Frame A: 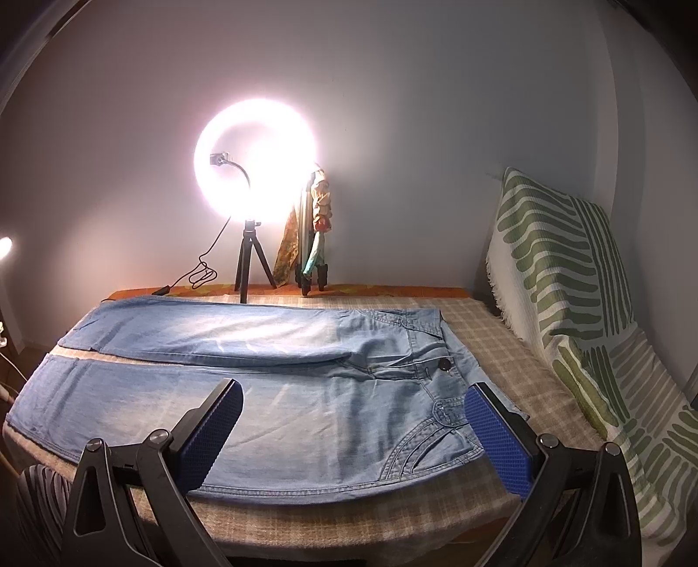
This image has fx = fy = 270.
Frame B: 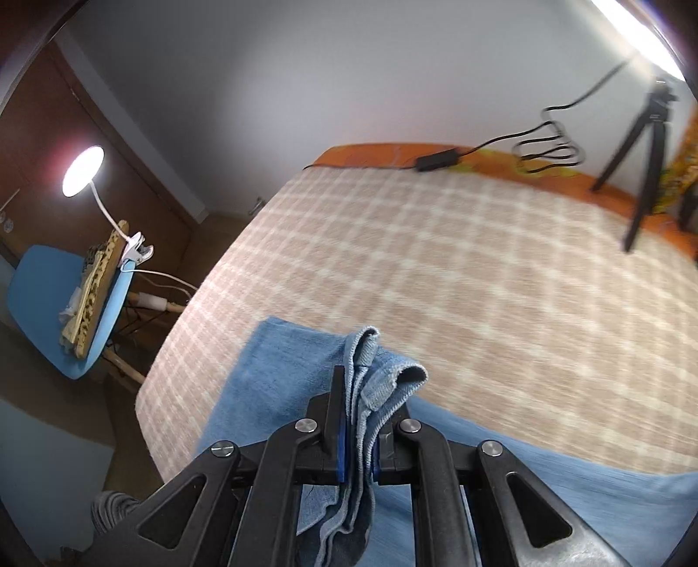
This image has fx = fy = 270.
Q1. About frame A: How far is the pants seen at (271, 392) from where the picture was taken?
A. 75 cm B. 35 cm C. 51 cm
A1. B. 35 cm

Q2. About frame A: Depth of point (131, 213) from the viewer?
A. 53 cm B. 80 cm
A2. A. 53 cm

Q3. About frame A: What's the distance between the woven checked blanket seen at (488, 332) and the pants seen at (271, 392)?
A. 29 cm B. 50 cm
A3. B. 50 cm

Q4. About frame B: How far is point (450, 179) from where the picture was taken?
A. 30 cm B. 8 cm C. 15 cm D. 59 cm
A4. A. 30 cm

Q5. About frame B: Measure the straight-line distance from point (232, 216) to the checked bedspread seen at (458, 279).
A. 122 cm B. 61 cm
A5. A. 122 cm

